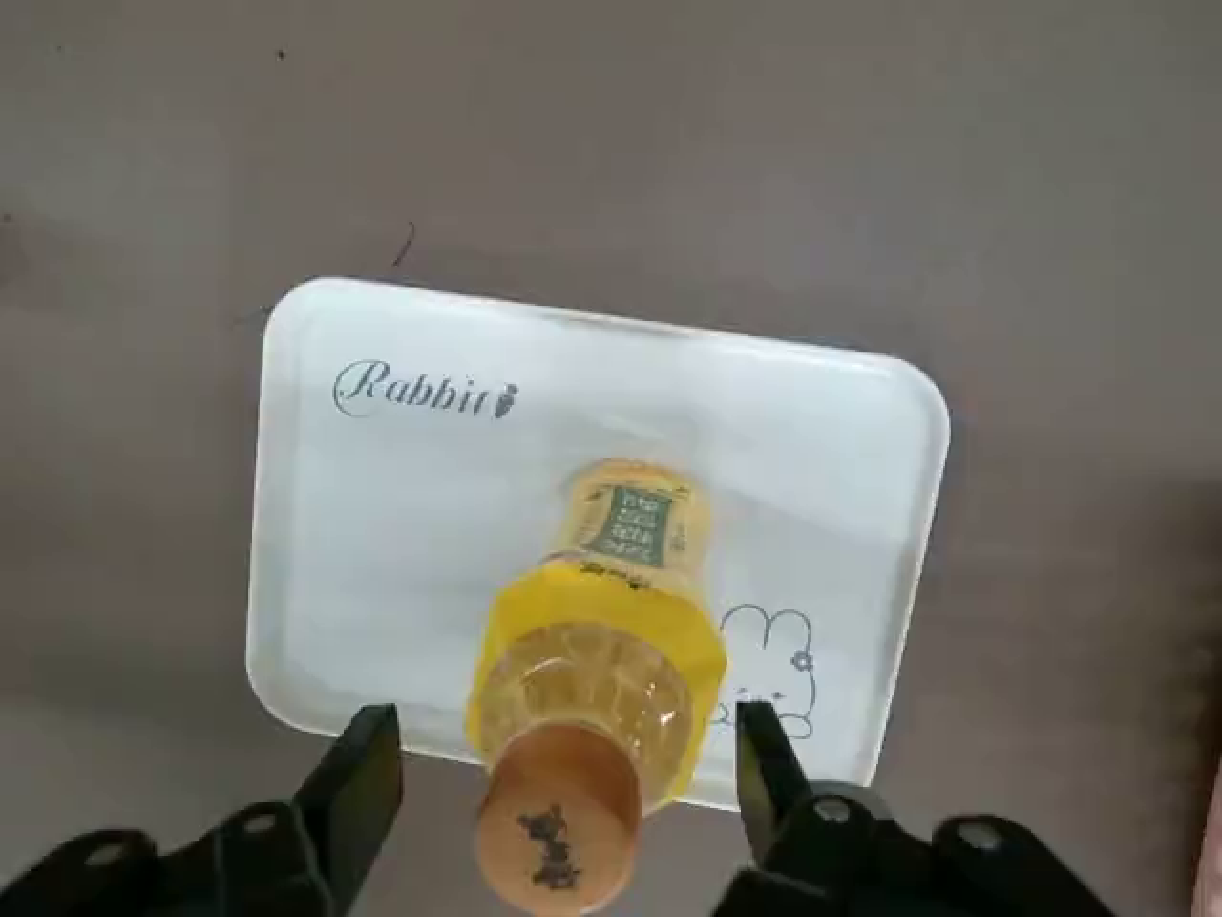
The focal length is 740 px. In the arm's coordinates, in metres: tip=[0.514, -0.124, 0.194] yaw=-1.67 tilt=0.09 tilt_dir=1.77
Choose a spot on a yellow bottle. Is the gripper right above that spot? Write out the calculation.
Yellow bottle: pixel (600, 669)
Going straight down, the gripper lands at: (572, 720)
Error right in the image ≈ 0.005 m
Error up in the image ≈ 0.010 m
Image right, in the arm's axes = (cos(yaw), sin(yaw)) = (cos(-1.67), sin(-1.67)) = (-0.099, -0.995)
Image up, in the arm's axes = (-sin(yaw), cos(yaw)) = (0.995, -0.099)
Move = error right * image right + error up * image up = 0.005 * (-0.099, -0.995) + 0.010 * (0.995, -0.099) = (0.009, -0.006) m
Goal = tip + move = (0.514, -0.124) + (0.009, -0.006) = (0.523, -0.130) m
Distance to move = sqrt(0.009^2 + (-0.006)^2) = 0.011 m
Lined up (within 0.02 m)? 0.011 < 0.02, so yes
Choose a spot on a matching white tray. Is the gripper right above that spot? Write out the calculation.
Matching white tray: pixel (430, 419)
Going straight down, the gripper lands at: (572, 720)
Error right in the image ≈ -0.094 m
Error up in the image ≈ 0.048 m
Image right, in the arm's axes = (cos(yaw), sin(yaw)) = (cos(-1.67), sin(-1.67)) = (-0.099, -0.995)
Image up, in the arm's axes = (-sin(yaw), cos(yaw)) = (0.995, -0.099)
Move = error right * image right + error up * image up = -0.094 * (-0.099, -0.995) + 0.048 * (0.995, -0.099) = (0.057, 0.089) m
Goal = tip + move = (0.514, -0.124) + (0.057, 0.089) = (0.571, -0.035) m
Distance to move = sqrt(0.057^2 + 0.089^2) = 0.106 m
Lined up (within 0.02 m)? 0.106 >= 0.02, so no
